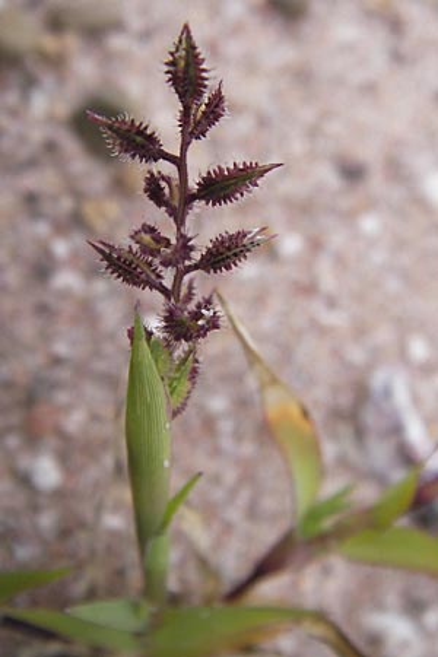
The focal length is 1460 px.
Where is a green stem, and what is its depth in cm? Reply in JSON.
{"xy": [146, 457], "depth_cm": 7.4}
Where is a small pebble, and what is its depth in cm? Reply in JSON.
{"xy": [44, 473], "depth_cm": 10.1}
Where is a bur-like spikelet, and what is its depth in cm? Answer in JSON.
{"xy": [229, 183], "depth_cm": 6.2}
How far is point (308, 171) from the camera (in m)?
0.13
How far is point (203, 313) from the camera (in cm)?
6.5
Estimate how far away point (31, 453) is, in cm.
10.2
